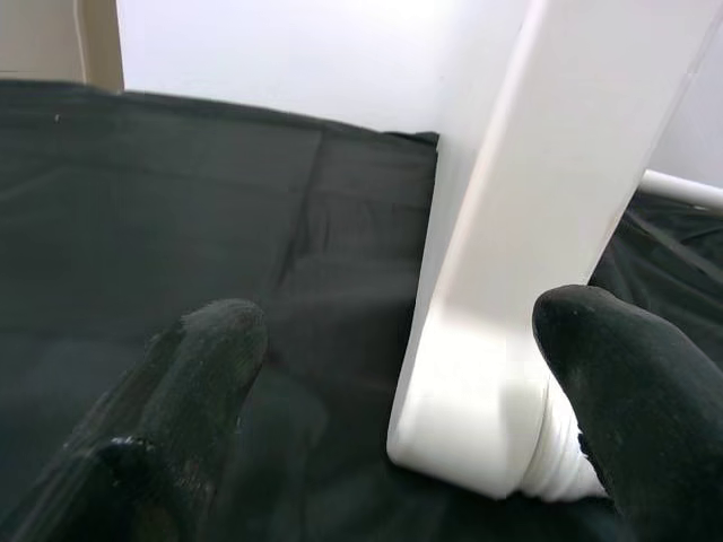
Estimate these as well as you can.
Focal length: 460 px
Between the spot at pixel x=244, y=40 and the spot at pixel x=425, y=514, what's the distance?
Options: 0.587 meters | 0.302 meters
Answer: 0.587 meters
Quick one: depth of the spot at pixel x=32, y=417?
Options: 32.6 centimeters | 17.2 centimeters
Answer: 17.2 centimeters
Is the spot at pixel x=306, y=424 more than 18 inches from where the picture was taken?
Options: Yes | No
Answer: No
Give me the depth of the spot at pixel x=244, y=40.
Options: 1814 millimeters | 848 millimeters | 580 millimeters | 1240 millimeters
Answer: 580 millimeters
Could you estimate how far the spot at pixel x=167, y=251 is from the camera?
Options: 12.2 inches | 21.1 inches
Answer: 12.2 inches
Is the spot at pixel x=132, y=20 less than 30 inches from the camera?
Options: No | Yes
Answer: Yes
